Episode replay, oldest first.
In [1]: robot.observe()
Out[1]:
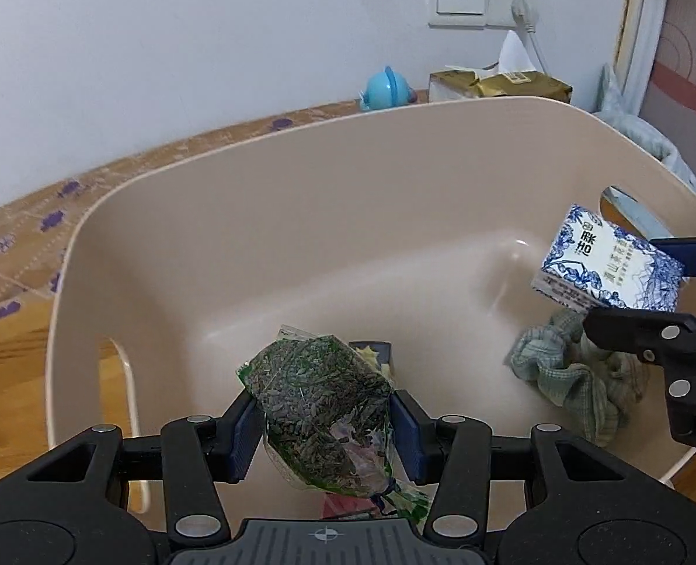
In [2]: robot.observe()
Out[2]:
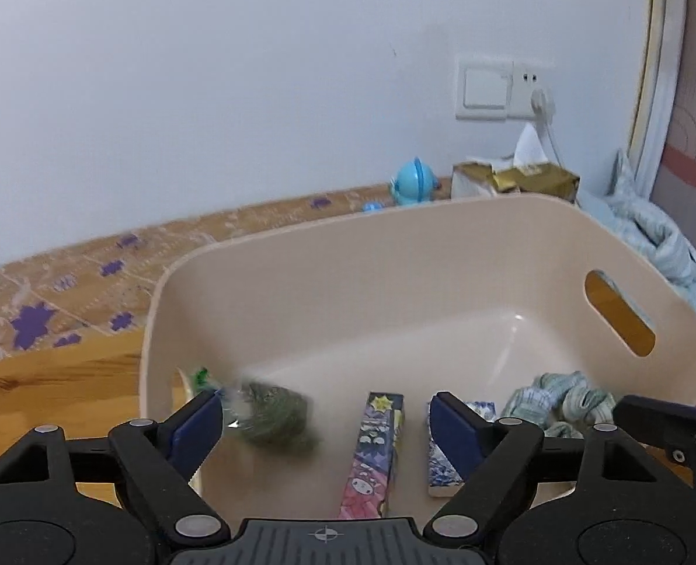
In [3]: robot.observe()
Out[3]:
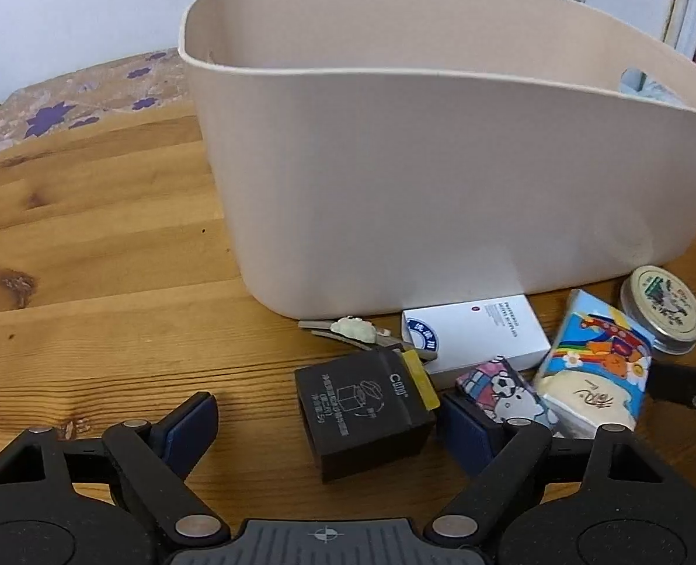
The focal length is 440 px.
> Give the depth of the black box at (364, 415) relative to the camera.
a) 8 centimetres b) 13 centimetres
b)
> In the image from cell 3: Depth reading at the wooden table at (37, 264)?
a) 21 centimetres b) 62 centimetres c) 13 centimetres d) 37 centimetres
a)
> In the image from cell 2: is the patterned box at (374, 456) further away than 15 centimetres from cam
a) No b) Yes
b)
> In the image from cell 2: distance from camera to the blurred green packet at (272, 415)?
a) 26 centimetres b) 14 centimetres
a)
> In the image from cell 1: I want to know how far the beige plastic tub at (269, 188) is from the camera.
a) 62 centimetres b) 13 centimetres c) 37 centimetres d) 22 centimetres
d)
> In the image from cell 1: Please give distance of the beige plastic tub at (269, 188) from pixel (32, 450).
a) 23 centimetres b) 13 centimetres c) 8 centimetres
a)
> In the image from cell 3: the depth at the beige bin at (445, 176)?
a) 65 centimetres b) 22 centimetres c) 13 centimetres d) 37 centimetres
c)
